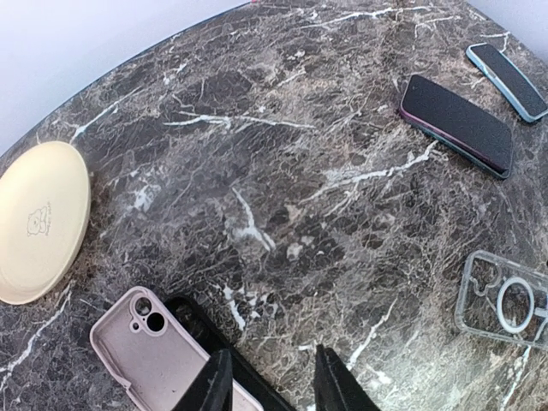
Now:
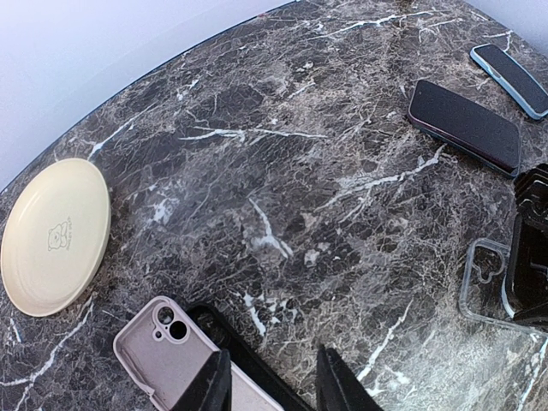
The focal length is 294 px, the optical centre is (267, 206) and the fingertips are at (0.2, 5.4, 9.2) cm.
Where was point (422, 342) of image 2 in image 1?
[405, 341]
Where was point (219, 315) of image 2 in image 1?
[198, 307]
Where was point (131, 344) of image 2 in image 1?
[108, 335]
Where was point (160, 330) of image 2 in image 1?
[137, 322]
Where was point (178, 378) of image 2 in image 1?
[155, 371]
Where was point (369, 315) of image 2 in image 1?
[352, 313]
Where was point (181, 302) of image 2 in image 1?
[159, 293]
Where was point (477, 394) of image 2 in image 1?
[459, 396]
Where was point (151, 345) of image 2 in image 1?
[129, 337]
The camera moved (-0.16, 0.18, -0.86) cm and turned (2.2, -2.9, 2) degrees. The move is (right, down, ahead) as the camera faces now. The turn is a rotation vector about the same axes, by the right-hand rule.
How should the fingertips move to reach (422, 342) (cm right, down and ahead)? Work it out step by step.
Match in image 1: (405, 341)
Lens distortion: too large to triangulate
Depth ≈ 20.8 cm
Right of the camera ≈ 13.2 cm
Down from the camera ≈ 11.5 cm
Offset = (right, down, depth) - fingertips = (13.2, 11.5, 20.8) - (0.2, 5.4, 9.2) = (13.0, 6.1, 11.6) cm
Between the fingers? no
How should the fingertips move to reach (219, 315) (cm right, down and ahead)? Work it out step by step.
Match in image 1: (198, 307)
Lens distortion: small
With the camera's turn undone = (198, 307) rotated by (-2.2, 2.9, -2) degrees = (216, 321)
Disparity in y = 321 - 315 = 6 px, too small to triangulate
Depth ≈ 23.8 cm
Right of the camera ≈ -4.1 cm
Down from the camera ≈ 9.3 cm
Offset = (right, down, depth) - fingertips = (-4.1, 9.3, 23.8) - (0.2, 5.4, 9.2) = (-4.3, 3.9, 14.6) cm
Between the fingers? no
